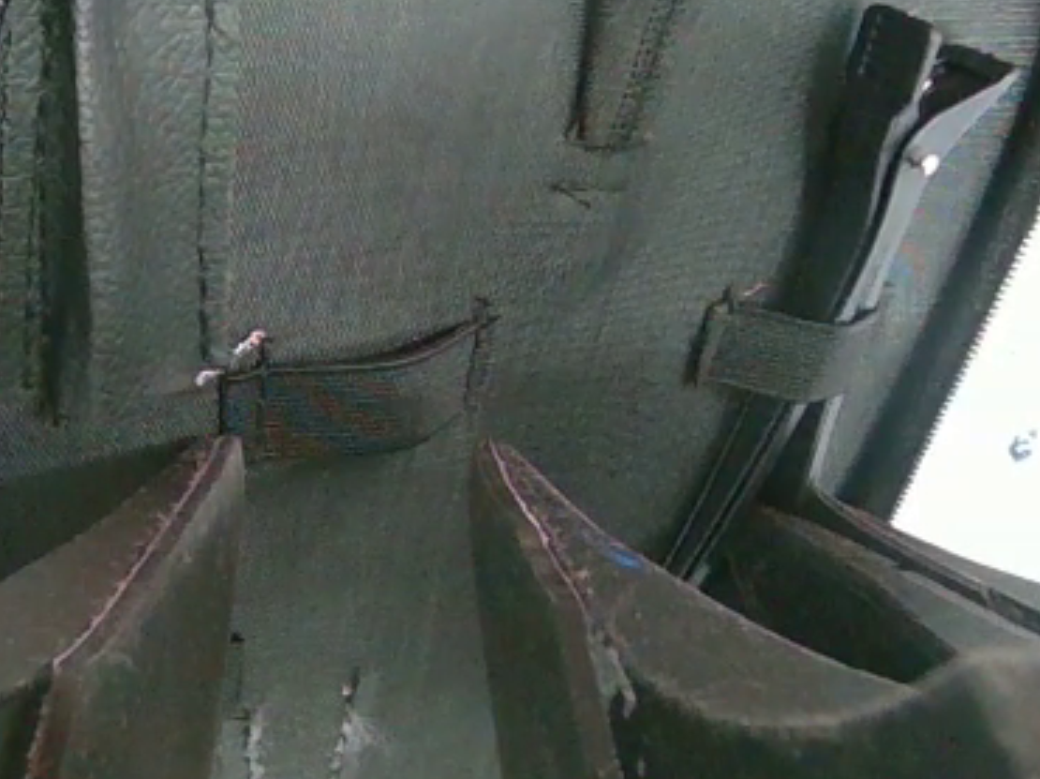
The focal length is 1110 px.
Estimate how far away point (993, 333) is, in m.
0.255
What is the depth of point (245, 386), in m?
0.148
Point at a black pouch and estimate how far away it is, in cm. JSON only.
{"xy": [375, 80], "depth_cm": 13.7}
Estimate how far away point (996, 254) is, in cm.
20.5
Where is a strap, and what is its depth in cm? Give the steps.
Location: (757, 350)
Endpoints: (700, 346), (863, 359)
Span in the image = √((863 − 700)² + (359 − 346)²) = 164 px
Real span ≈ 3.0 cm
Distance from the camera = focal length × real span / span in the image = 1110 × 3.0 / 164 = 20.3 cm
